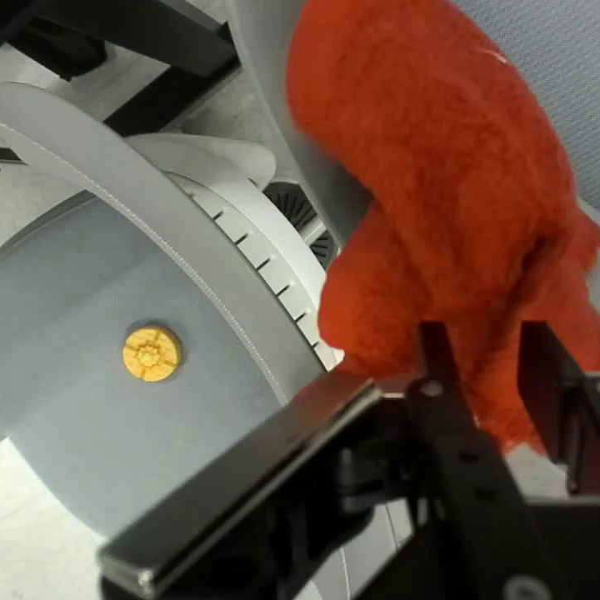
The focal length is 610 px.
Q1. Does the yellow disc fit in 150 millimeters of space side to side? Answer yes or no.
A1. Yes

